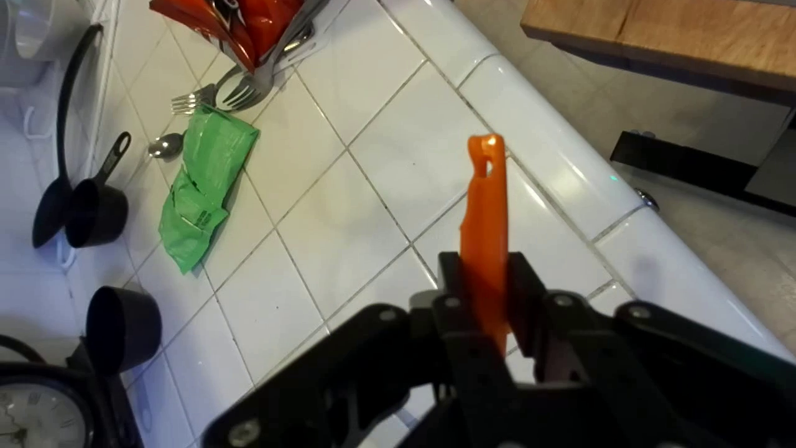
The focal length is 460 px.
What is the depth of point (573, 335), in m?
0.10
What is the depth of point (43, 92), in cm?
75.4
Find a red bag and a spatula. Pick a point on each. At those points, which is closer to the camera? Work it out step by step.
Red bag: at (249, 28), depth ≈ 44.0 cm
Spatula: at (485, 199), depth ≈ 15.8 cm
Comparison: 15.8 < 44.0
Closer: spatula
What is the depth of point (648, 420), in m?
0.08
